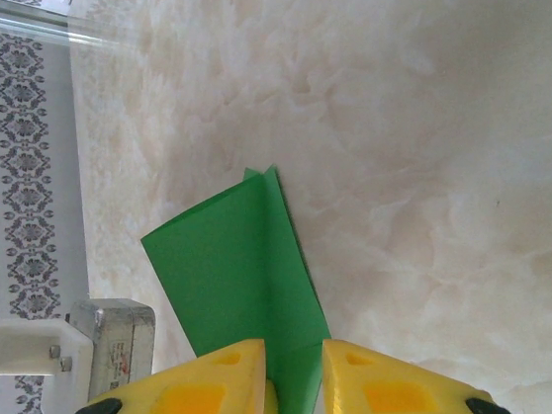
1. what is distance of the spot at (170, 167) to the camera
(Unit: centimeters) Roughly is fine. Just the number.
35
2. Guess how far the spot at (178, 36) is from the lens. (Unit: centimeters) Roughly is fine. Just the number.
32
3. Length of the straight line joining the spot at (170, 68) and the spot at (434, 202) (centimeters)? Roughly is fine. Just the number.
27
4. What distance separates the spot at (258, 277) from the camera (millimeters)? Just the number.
216
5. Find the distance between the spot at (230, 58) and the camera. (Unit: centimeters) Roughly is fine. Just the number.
26
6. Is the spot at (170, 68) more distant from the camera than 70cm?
no
